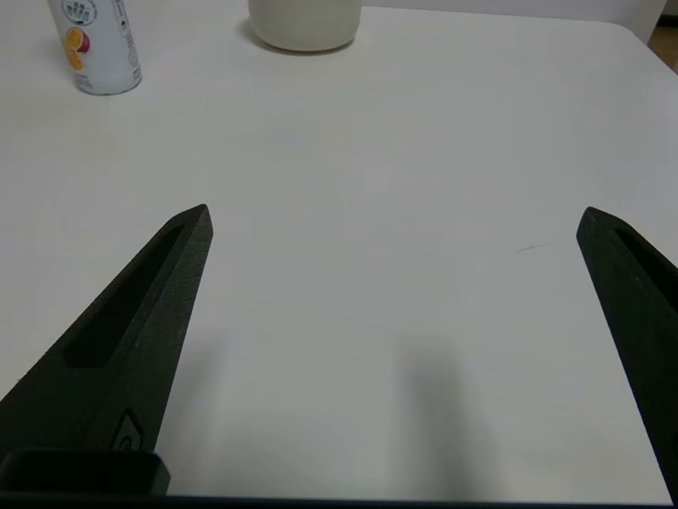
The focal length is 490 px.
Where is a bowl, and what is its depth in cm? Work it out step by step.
Position in the image: (304, 19)
Edges: (249, 13), (360, 13)
Size in pixels = 360 - 249 = 111 px
Actual size ≈ 10.4 cm
Depth = focal length × actual size / size in pixels = 490 × 10.4 / 111 = 45.9 cm
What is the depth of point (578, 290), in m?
0.255
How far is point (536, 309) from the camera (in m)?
0.243
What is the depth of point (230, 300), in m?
0.236
